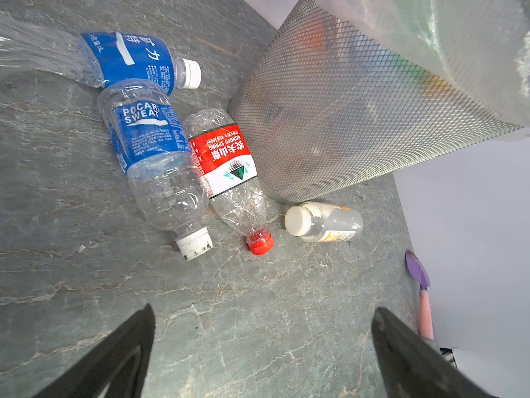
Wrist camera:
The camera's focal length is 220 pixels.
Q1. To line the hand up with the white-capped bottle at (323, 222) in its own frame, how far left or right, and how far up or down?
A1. It's 4.0 inches to the right and 3.5 inches down.

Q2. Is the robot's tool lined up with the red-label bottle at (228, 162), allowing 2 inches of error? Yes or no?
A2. Yes.

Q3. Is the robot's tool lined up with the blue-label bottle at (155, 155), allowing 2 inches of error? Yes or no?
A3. No.

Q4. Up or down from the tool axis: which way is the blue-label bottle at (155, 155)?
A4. To aim directly at the blue-label bottle at (155, 155), the end effector must shift, in its own frame, up.

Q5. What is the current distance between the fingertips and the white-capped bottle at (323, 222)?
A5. It's 9.9 inches.

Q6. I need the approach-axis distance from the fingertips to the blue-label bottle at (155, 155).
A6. 5.1 inches from the fingertips.

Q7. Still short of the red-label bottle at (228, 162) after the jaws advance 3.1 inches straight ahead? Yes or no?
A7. Yes.

